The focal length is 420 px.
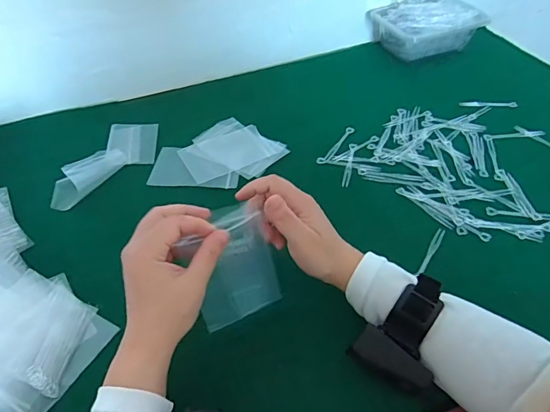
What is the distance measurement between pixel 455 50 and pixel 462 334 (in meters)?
0.60

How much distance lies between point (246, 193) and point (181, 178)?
0.622 feet

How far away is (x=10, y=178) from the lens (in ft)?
1.77

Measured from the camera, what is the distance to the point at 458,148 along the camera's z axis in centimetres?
59.7

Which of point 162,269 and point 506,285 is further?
point 506,285

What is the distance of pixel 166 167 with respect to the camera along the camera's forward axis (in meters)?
0.58

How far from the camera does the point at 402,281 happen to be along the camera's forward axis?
1.210ft

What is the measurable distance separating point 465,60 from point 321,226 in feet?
1.79

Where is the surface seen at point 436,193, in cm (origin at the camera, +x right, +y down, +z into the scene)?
(20.4, -1.3, 53.4)

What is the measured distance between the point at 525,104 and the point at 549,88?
0.163 feet

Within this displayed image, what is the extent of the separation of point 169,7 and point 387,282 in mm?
682

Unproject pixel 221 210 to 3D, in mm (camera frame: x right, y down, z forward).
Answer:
(-68, 8, 537)

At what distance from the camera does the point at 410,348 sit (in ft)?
1.18

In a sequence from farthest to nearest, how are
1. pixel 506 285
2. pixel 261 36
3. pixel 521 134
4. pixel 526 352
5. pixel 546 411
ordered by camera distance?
1. pixel 261 36
2. pixel 521 134
3. pixel 506 285
4. pixel 526 352
5. pixel 546 411

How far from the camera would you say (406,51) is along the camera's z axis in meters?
0.73

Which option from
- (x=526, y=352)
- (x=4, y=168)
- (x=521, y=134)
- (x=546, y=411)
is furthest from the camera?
(x=521, y=134)

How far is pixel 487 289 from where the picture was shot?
49.1 centimetres

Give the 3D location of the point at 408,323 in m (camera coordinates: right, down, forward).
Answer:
(0.117, 0.104, 0.360)

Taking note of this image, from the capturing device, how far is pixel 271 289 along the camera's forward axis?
0.43 m

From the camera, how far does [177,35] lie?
82.0 cm

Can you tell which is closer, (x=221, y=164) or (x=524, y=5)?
(x=221, y=164)

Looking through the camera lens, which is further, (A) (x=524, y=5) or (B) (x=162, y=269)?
(A) (x=524, y=5)

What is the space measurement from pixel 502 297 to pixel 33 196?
1.922ft
